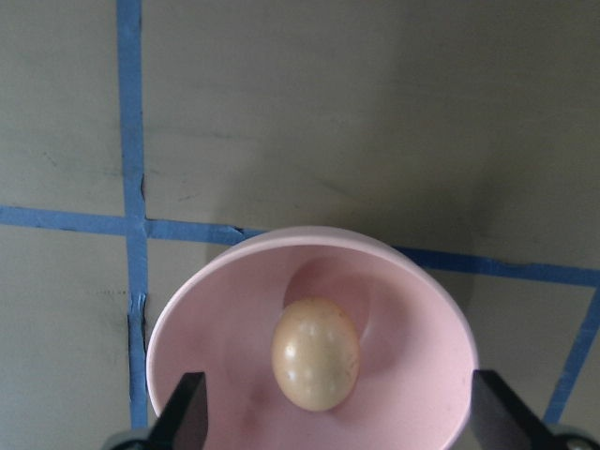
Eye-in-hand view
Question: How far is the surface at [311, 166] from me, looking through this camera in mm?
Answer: 200 mm

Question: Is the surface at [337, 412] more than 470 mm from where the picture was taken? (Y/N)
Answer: N

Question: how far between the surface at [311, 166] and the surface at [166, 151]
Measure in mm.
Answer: 67 mm

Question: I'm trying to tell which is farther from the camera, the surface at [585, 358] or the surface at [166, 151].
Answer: the surface at [585, 358]

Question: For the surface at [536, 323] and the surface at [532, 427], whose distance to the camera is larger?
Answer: the surface at [536, 323]

